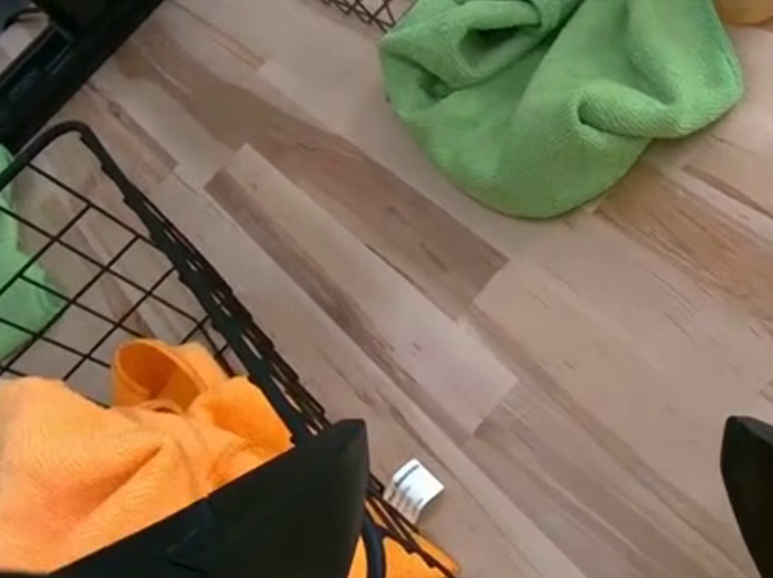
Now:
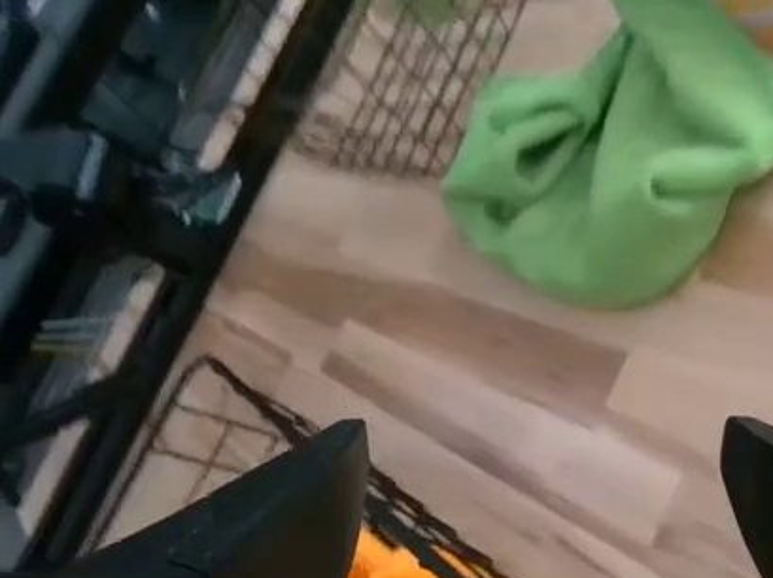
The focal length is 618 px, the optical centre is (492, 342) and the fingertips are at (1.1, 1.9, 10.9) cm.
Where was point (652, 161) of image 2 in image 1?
[589, 86]
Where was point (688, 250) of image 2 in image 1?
[594, 182]
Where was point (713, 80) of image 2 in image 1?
[669, 30]
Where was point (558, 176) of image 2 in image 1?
[499, 69]
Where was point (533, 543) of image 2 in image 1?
[368, 405]
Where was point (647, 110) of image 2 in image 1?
[602, 35]
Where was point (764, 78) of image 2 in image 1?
[713, 46]
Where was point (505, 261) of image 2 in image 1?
[422, 135]
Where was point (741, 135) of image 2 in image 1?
[674, 92]
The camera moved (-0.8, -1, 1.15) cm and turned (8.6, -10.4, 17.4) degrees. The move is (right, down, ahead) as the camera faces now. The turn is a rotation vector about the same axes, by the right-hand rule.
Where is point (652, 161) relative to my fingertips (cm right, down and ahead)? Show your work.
Same point in image 1: (589, 86)
Lens distortion: small, but there's too little parallax to triangulate reliably
Estimated depth: about 27.4 cm
Right of the camera = (x - centre x) * depth / focal length = (652 - 492) * 27.4 / 618 = 7.1 cm
Down from the camera = (y - centre y) * depth / focal length = (161 - 342) * 27.4 / 618 = -8.0 cm
From the fingertips = (right, down, depth) - fingertips = (7.1, -8.0, 27.4) - (1.1, 1.9, 10.9) = (6.0, -9.9, 16.5) cm
Between the fingers? no
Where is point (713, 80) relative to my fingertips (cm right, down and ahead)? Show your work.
Same point in image 1: (669, 30)
Lens distortion: small, but there's too little parallax to triangulate reliably
Estimated depth: about 28.9 cm
Right of the camera: about 10.4 cm
Down from the camera: about -12.4 cm
From the fingertips = (right, down, depth) - fingertips = (10.4, -12.4, 28.9) - (1.1, 1.9, 10.9) = (9.3, -14.3, 18.0) cm
Between the fingers? no
